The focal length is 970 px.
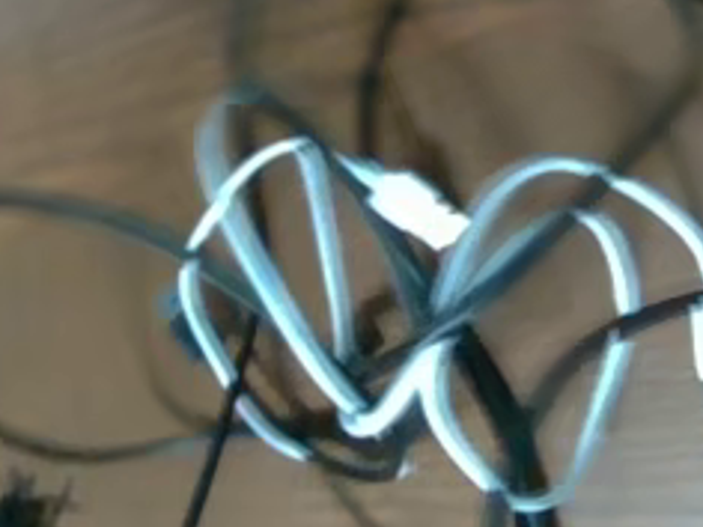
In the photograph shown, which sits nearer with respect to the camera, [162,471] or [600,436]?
[600,436]

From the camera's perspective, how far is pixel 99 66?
0.421 meters

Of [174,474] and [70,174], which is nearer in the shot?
[174,474]

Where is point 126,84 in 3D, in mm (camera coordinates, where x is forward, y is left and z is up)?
(409, 91, 74)

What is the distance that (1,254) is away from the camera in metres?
0.472

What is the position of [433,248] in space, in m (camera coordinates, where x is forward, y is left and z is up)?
(0.303, -0.026, 0.005)

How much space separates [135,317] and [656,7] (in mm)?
246

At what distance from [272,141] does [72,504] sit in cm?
19.0

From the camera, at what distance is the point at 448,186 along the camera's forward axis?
0.301 m

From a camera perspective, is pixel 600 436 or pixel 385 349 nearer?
pixel 600 436

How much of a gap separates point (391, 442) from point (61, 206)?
0.664 feet

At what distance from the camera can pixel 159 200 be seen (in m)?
0.396

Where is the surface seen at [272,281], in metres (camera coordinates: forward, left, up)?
(0.339, 0.026, -0.006)

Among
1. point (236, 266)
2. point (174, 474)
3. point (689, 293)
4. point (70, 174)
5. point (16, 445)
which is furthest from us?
point (16, 445)

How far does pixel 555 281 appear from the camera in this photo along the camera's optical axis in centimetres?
27.7

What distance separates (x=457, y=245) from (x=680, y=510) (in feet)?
0.328

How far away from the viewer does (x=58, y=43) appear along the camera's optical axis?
0.441 m

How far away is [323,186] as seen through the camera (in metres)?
0.336

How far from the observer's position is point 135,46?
40.5 cm

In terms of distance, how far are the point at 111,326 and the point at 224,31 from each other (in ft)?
0.434

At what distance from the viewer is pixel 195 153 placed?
38.0 centimetres

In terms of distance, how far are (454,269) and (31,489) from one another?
25.5cm

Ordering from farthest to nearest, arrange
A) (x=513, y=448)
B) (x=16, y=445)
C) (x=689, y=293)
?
(x=16, y=445), (x=513, y=448), (x=689, y=293)
